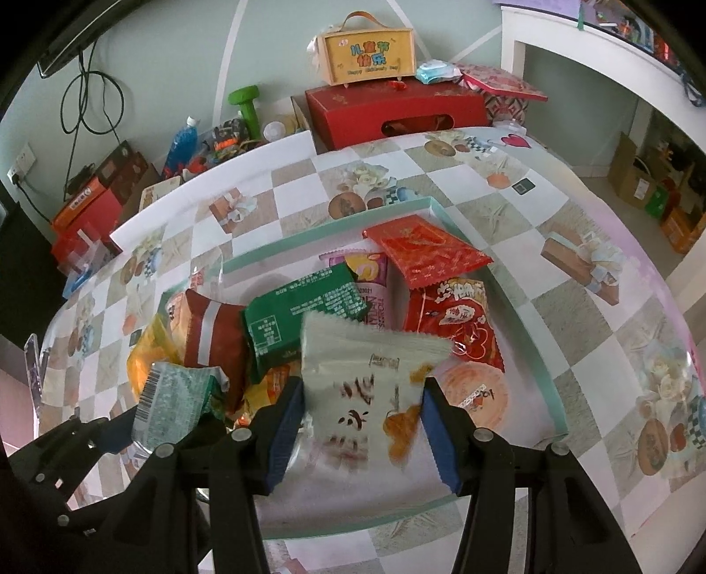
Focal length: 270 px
Input: How far does the red packets at (x=424, y=251) lie from the point of view of this shot? A rough figure will do. Write numbers in words.
Output: one hundred eighty millimetres
Input: How far does the white snack packet at (x=366, y=397) lie from the point of view of this shot? A rough figure will do. Write numbers in words.
Output: one hundred eight millimetres
Input: For this photo, is the surface at (x=234, y=170) or the surface at (x=438, y=351) closer to the camera?
Output: the surface at (x=438, y=351)
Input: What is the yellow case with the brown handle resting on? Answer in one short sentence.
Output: It is resting on a red box.
Input: From where the camera stands, is the surface at (x=308, y=96) or the surface at (x=179, y=376) closer?
Output: the surface at (x=179, y=376)
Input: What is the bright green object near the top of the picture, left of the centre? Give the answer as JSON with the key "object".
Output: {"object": "dumbbell"}
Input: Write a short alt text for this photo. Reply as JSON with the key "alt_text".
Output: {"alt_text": "A robot gripper reaches over a shallow tray of colourful packets on a table with a checked cloth."}
